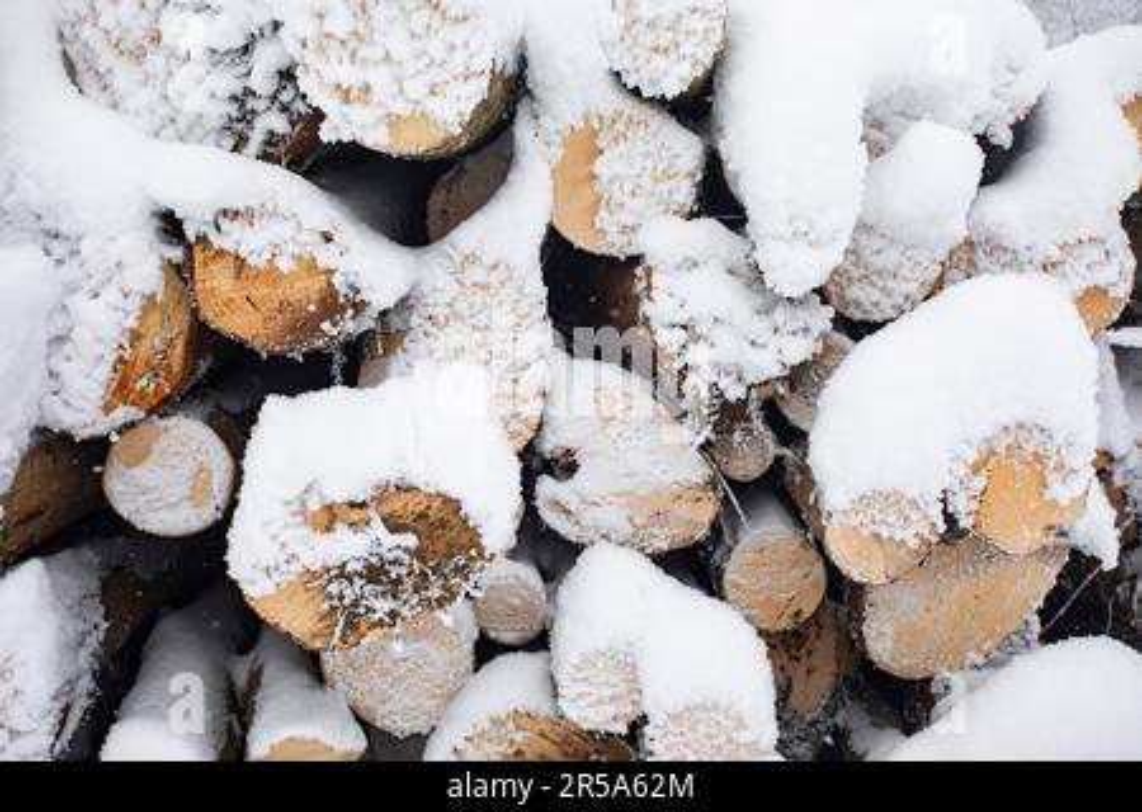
- 3D distance between the orange-toned log end @ (381, 579) and the wooden log @ (952, 607): 2.7 feet.
- depth at pixel (513, 178): 7.7 feet.
- distance from camera to pixel (638, 480): 7.8 feet.
- depth reading for the wooden log @ (952, 607): 7.9 feet.
- depth of the orange-toned log end @ (381, 579): 7.1 feet.
